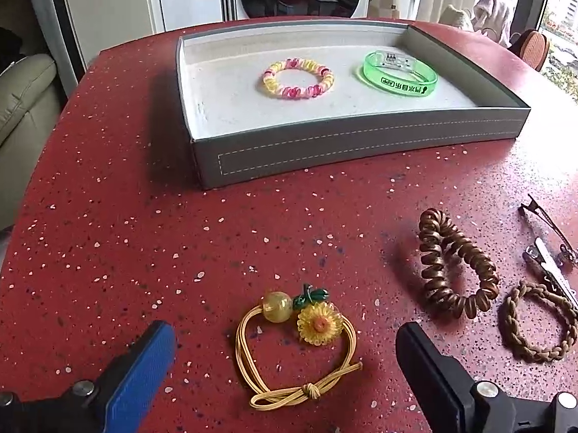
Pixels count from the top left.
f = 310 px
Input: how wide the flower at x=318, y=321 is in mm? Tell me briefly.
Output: About 19 millimetres.
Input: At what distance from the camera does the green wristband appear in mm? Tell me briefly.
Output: Roughly 262 millimetres from the viewpoint.
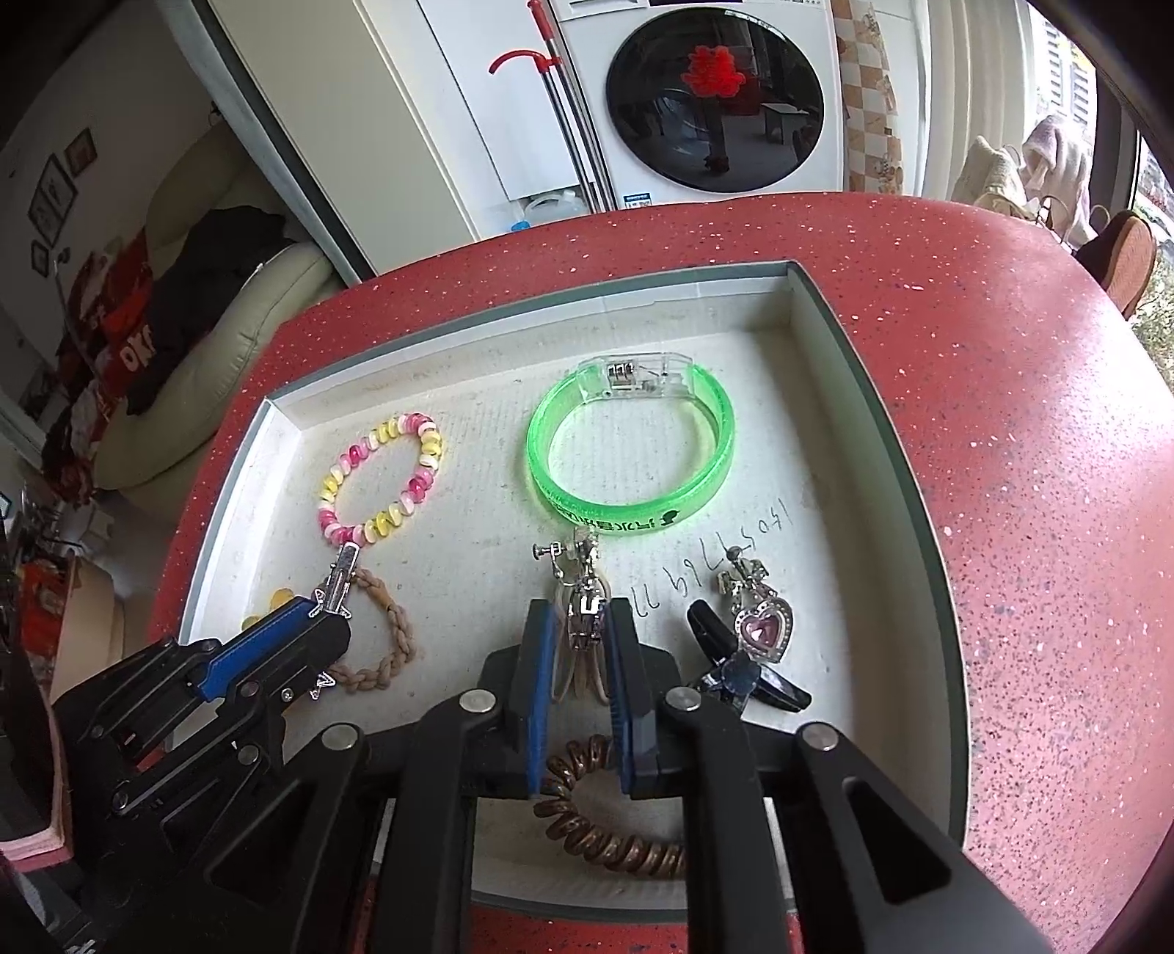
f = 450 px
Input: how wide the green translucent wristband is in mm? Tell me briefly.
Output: About 73 millimetres.
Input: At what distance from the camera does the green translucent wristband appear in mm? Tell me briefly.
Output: Roughly 170 millimetres from the viewpoint.
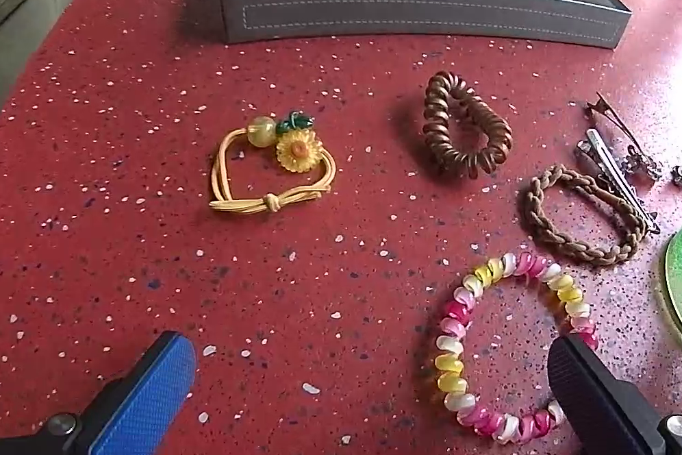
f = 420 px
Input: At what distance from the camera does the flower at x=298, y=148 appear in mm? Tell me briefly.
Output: Roughly 173 millimetres from the viewpoint.
